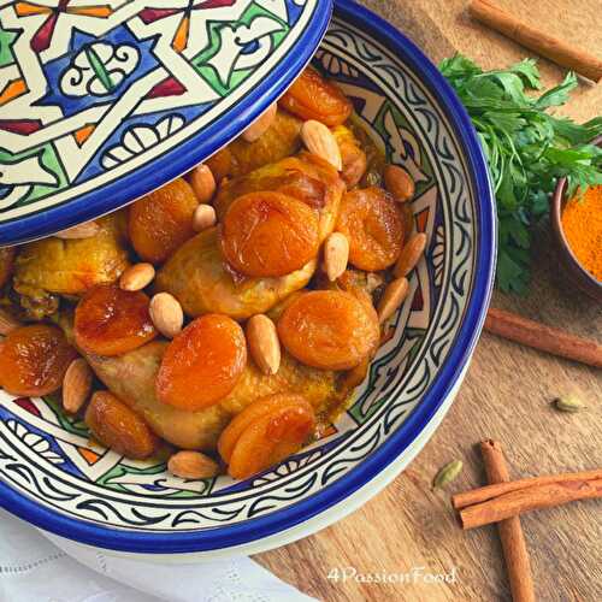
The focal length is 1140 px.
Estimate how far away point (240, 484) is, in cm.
47.4
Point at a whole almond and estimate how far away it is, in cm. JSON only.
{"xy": [264, 343], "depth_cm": 46.9}
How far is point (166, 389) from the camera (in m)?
0.465
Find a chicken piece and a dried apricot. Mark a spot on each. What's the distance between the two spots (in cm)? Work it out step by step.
Chicken piece: at (212, 418), depth: about 47.3 cm
Dried apricot: at (329, 330), depth: about 47.1 cm
Difference across the image: about 6.1 cm
Depth difference = 47.3 - 47.1 = 0.2 cm
Distance = sqrt(difference across the image^2 + depth difference^2) = sqrt(6.1^2 + 0.2^2) = 6.1 cm
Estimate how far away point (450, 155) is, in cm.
49.2
